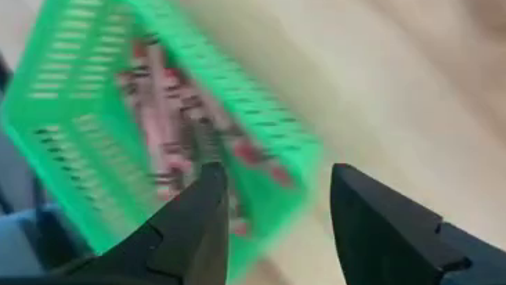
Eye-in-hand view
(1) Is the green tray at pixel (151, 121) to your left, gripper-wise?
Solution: Yep
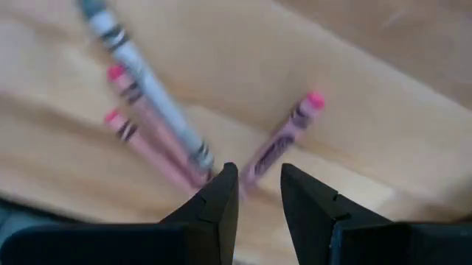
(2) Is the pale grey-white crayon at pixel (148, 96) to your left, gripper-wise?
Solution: Yep
